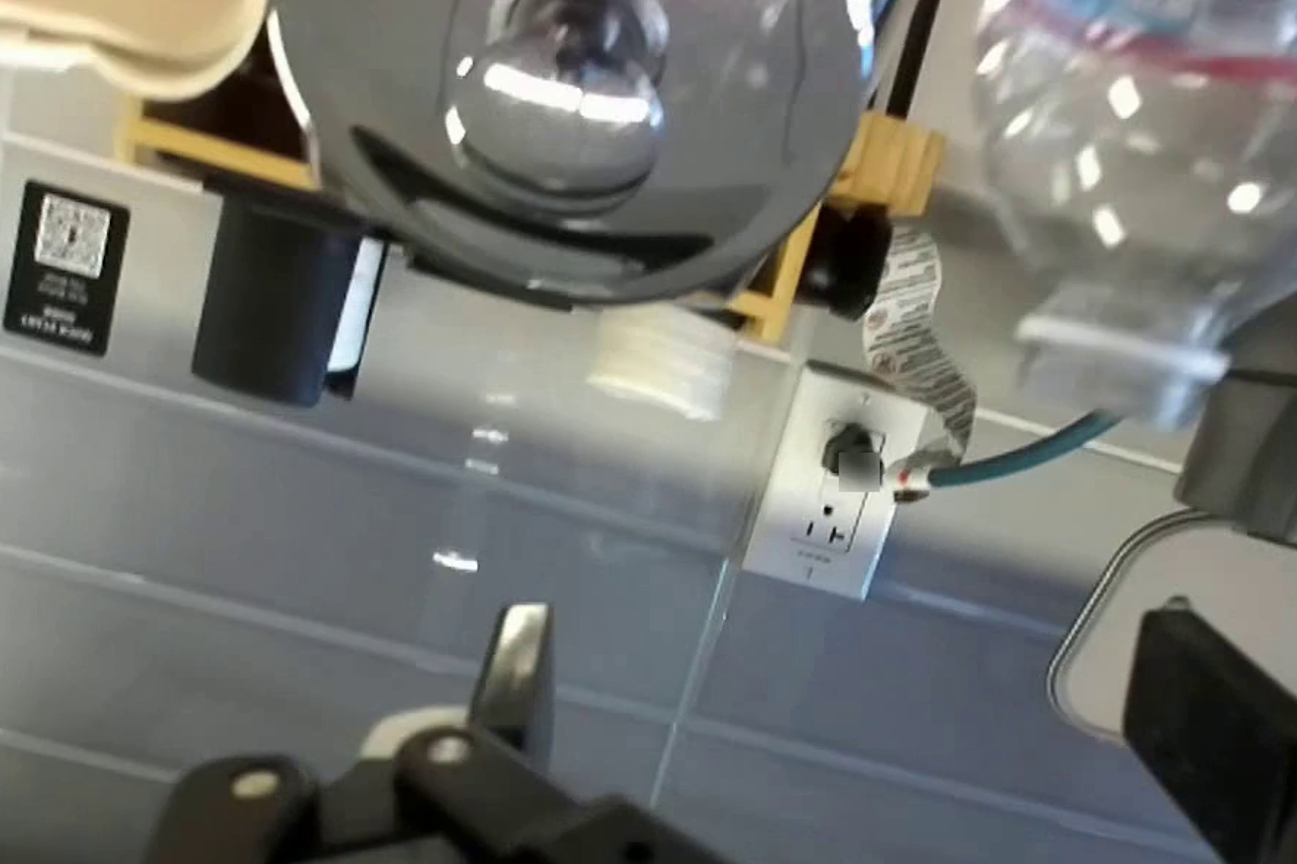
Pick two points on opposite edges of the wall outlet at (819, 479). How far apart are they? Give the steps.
Physical size ~ 6.6 cm
Edge pixels: (773, 464), (893, 504)
Size in the image = sqrt((893 - 773)**2 + (504 - 464)**2) = 126 px
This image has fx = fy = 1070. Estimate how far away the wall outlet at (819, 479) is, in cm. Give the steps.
Distance = focal length * physical size / size in the image = 1070 * 6.6 / 126 = 56.0 cm
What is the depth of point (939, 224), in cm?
53.0
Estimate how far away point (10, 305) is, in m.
0.521
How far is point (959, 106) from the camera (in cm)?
50.4
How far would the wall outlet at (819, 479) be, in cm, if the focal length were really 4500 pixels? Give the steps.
Distance = focal length * physical size / size in the image = 4500 * 6.6 / 126 = 235.7 cm
